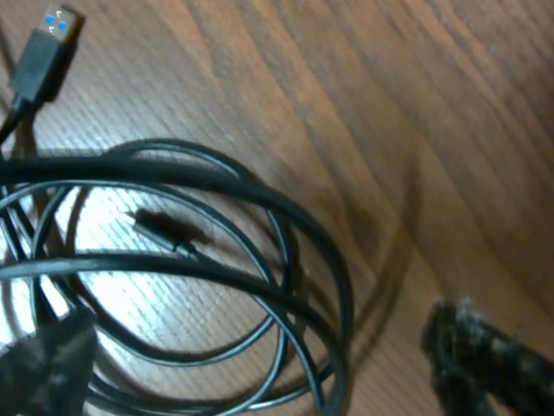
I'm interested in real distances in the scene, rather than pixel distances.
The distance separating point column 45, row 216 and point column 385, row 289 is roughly 15.0 centimetres.
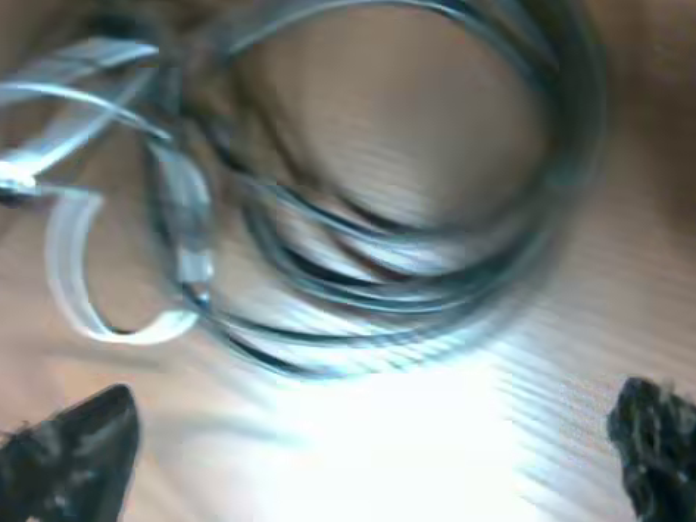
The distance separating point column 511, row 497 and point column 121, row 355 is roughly 18.1 centimetres.
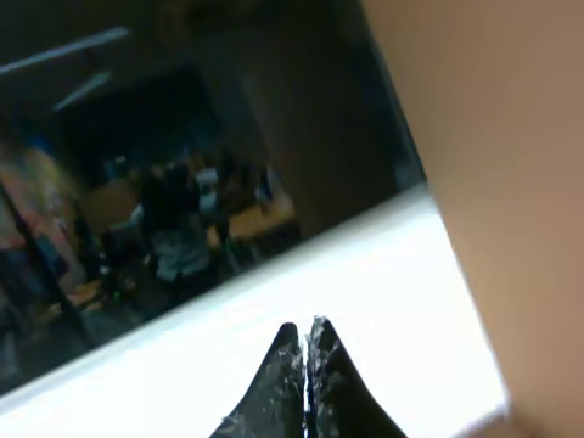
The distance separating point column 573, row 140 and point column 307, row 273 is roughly 32.8 centimetres.
